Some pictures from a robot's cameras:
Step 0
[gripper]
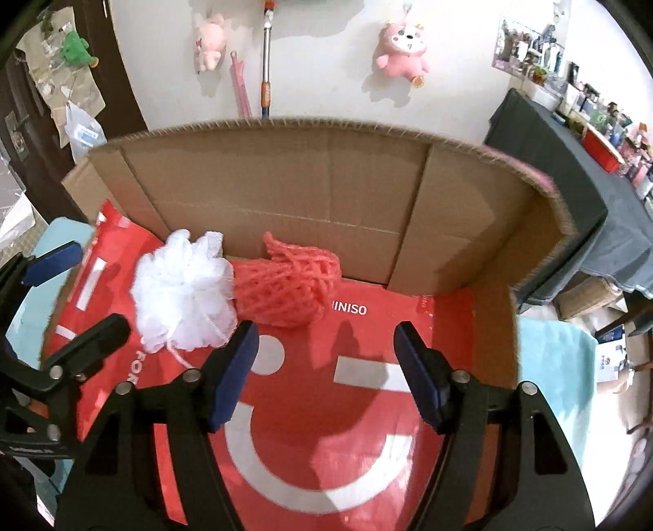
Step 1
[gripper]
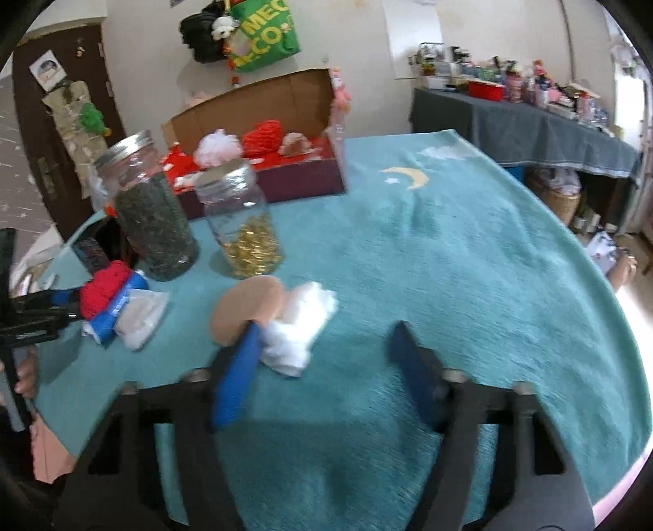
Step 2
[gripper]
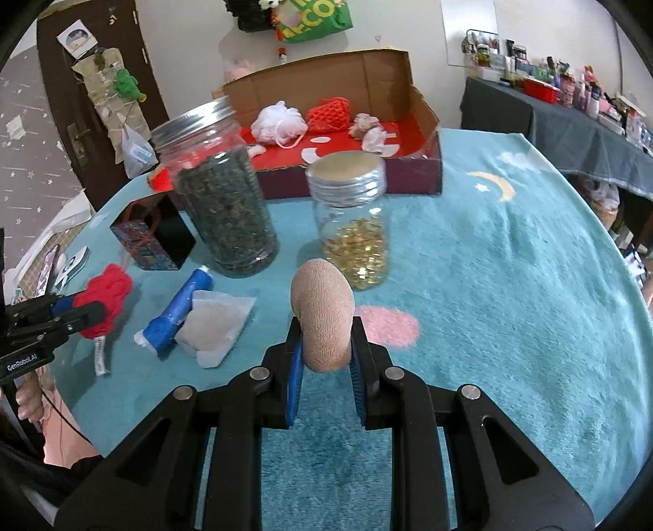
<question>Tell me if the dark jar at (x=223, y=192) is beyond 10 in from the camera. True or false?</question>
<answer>False.</answer>
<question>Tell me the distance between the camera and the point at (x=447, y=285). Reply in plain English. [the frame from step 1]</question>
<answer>Close to 5.5 in.</answer>
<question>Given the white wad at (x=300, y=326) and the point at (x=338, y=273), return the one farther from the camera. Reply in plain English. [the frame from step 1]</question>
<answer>The point at (x=338, y=273) is further away.</answer>
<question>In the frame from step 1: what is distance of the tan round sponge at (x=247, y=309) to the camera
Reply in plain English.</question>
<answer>Roughly 5.2 in from the viewpoint.</answer>
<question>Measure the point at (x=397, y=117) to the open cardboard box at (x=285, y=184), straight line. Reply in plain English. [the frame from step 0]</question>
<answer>Around 37.7 in.</answer>
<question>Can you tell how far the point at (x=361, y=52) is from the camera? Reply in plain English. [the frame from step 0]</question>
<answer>Around 26.5 in.</answer>
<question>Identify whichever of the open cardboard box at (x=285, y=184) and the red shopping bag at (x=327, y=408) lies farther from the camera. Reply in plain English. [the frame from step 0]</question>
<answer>The red shopping bag.</answer>
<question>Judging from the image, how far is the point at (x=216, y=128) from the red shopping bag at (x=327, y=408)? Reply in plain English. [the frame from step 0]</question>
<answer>Best guess: 7.6 in.</answer>
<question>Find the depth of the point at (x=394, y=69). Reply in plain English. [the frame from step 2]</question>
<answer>That's 12.6 in.</answer>
